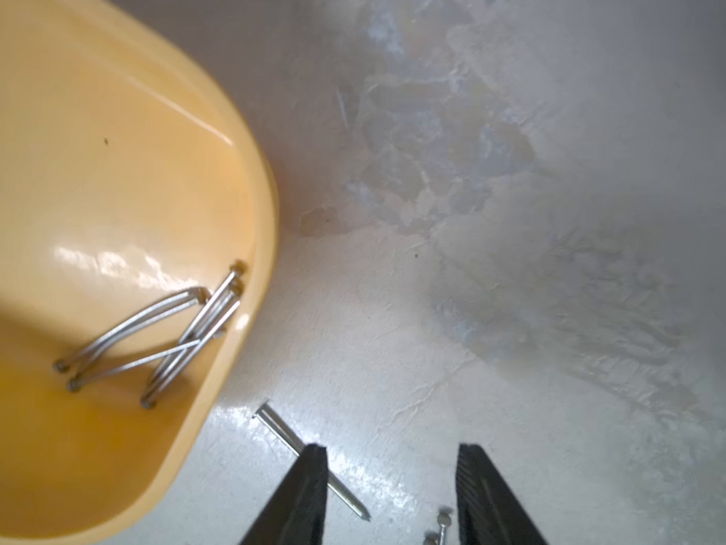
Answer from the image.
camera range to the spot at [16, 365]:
18 cm
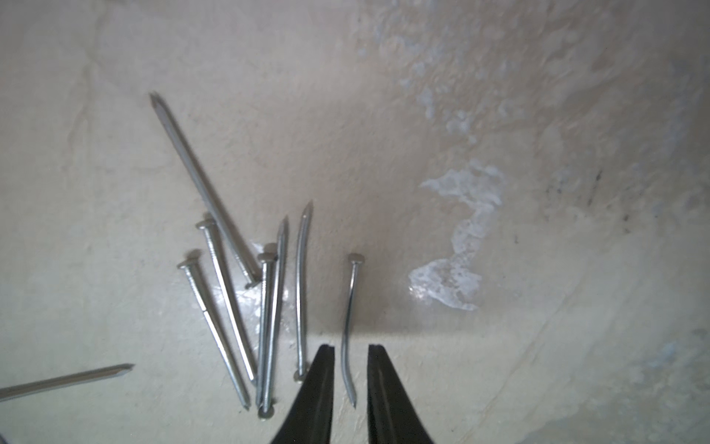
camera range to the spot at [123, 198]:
10 cm
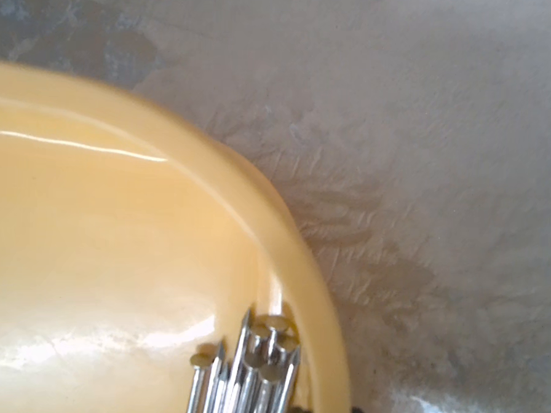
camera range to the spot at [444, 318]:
12 cm
